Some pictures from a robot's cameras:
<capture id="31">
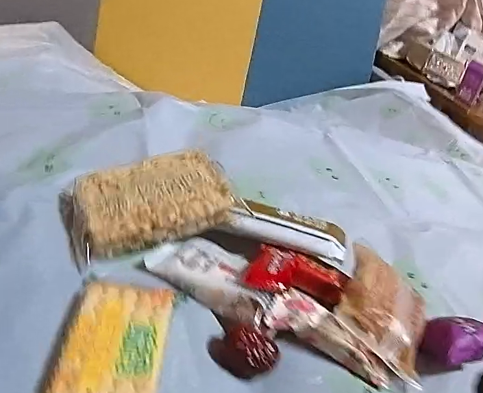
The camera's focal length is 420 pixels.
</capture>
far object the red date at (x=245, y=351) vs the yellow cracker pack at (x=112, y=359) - The red date
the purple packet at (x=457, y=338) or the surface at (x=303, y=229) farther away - The surface at (x=303, y=229)
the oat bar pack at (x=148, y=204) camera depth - 0.269 m
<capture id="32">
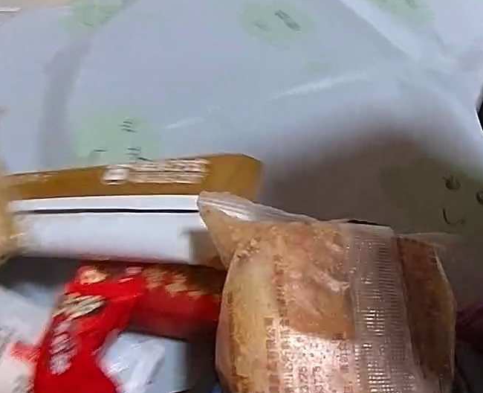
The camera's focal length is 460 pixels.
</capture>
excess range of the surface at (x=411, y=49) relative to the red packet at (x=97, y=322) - 0.124 m
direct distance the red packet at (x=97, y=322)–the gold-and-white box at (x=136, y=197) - 0.044 m
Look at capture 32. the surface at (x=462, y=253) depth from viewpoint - 0.150 m
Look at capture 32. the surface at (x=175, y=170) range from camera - 0.153 m
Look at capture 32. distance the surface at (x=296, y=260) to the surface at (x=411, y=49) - 0.190 m
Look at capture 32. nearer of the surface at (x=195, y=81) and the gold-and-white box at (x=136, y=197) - The gold-and-white box at (x=136, y=197)
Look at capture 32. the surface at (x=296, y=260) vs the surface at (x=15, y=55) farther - The surface at (x=15, y=55)
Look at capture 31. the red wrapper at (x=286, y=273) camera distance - 0.248 m
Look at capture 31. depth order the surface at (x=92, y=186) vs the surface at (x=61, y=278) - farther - The surface at (x=92, y=186)
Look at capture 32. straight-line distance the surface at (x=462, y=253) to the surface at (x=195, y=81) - 0.155 m
